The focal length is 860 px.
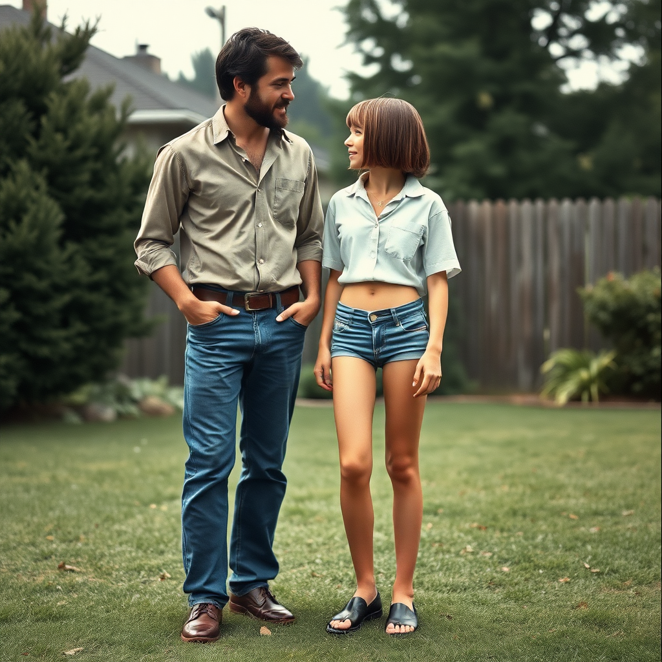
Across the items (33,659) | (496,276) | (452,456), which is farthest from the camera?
(496,276)

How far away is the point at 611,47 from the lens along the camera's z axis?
20469 millimetres

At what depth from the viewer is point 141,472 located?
624 centimetres

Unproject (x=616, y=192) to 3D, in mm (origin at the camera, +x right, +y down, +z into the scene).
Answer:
(6333, -3062, 19156)

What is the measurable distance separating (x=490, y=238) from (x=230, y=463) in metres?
8.63

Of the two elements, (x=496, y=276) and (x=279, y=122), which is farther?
(x=496, y=276)

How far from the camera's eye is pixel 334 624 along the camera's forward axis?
3.20m

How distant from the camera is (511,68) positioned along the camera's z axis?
19312 millimetres

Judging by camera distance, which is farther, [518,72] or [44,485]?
[518,72]

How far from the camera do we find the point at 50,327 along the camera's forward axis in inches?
323

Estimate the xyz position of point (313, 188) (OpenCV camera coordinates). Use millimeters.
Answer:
(-72, -578, 3502)

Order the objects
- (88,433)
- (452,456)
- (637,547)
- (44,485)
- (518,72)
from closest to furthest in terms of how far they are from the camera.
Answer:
1. (637,547)
2. (44,485)
3. (452,456)
4. (88,433)
5. (518,72)

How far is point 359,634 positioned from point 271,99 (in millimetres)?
1996

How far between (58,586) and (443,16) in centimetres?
1856

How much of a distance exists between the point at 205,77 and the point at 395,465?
644 inches

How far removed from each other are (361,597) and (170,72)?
11.1m

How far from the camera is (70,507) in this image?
517cm

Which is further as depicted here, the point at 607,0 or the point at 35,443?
the point at 607,0

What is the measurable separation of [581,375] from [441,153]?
11.1 m

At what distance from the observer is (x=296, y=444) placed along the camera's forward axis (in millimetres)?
7422

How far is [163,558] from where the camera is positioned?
4.21m

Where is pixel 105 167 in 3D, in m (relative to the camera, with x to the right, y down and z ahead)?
(-2.26, -1.63, 8.62)

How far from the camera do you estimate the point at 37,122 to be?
834cm
